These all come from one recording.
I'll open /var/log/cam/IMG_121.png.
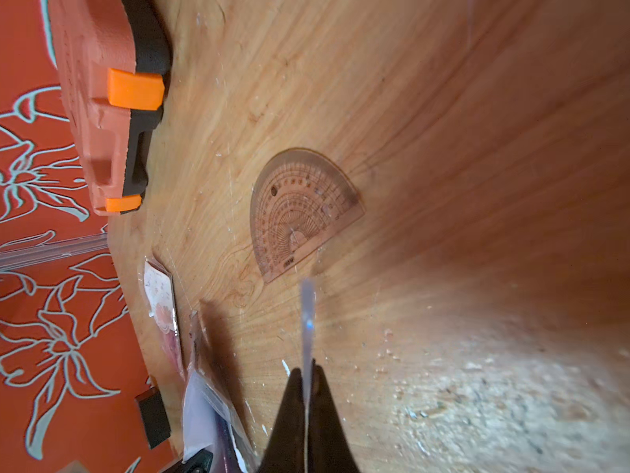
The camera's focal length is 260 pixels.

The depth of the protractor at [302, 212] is 14.6 cm.
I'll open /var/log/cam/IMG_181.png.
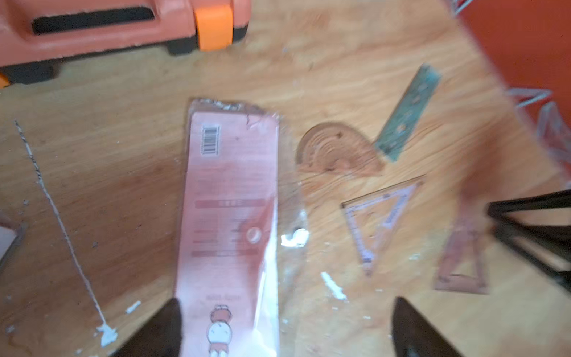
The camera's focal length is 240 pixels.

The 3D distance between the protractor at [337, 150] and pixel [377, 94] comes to 8.9 cm.
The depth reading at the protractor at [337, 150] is 24.4 cm.
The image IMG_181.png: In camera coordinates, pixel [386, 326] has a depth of 20.9 cm.
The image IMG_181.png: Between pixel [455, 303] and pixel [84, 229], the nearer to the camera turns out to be pixel [84, 229].
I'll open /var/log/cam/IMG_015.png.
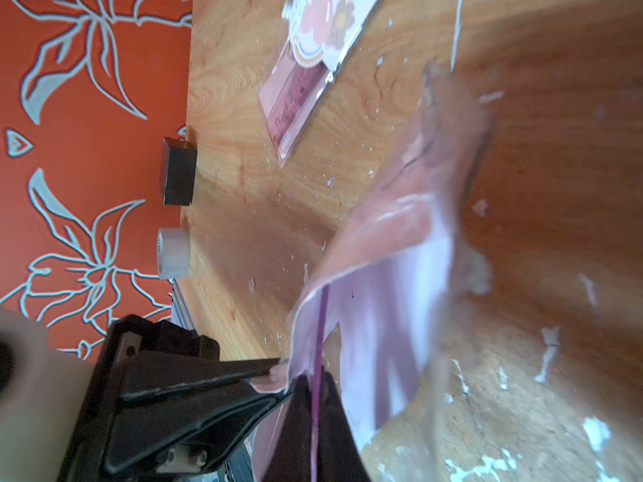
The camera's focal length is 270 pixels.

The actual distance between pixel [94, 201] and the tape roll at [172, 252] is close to 19.6 cm.
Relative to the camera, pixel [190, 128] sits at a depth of 50.8 cm.
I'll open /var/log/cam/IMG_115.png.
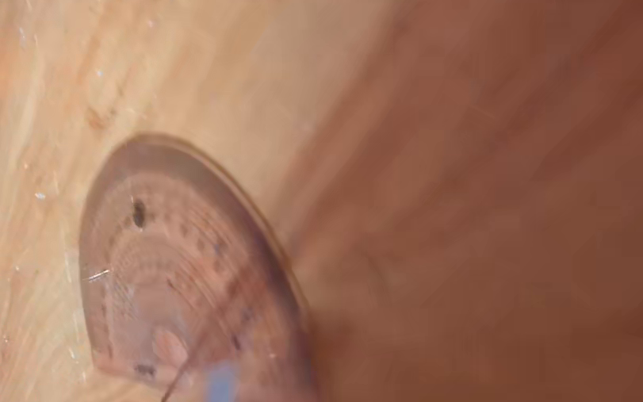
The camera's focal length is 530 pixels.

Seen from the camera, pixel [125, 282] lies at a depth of 13.7 cm.
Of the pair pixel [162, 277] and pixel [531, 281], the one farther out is pixel [162, 277].
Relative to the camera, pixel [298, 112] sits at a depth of 9.0 cm.
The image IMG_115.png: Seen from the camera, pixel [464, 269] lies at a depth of 7.5 cm.
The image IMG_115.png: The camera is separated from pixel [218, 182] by 10.5 cm.
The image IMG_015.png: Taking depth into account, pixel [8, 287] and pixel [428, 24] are 74.9 cm apart.
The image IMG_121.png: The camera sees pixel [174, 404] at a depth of 52.6 cm.
